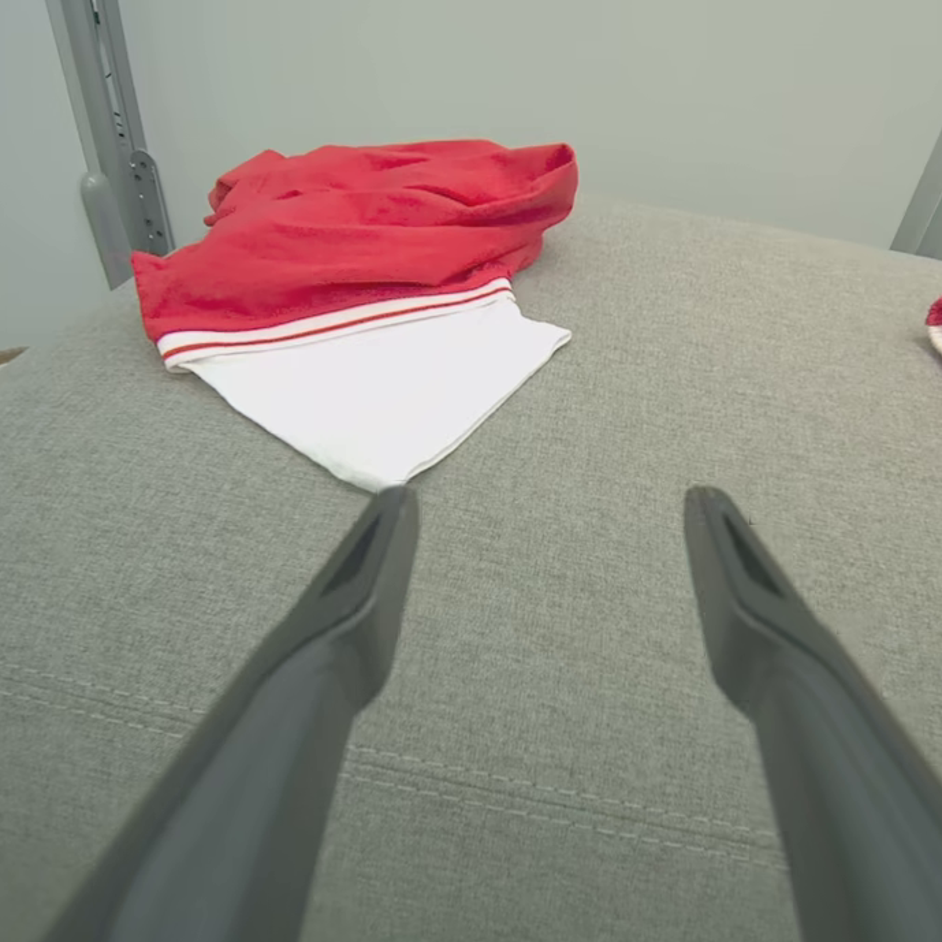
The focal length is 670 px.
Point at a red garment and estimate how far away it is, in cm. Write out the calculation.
Position in the image: (362, 237)
Edges: (135, 274), (575, 193)
Apparent size = √((575 − 135)² + (274 − 193)²) = 447 px
Actual size ≈ 22.5 cm
Depth = focal length × actual size ÷ apparent size = 670 × 22.5 ÷ 447 = 33.7 cm
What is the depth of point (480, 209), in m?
0.346
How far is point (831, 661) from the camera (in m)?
0.072
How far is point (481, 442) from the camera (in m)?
0.271
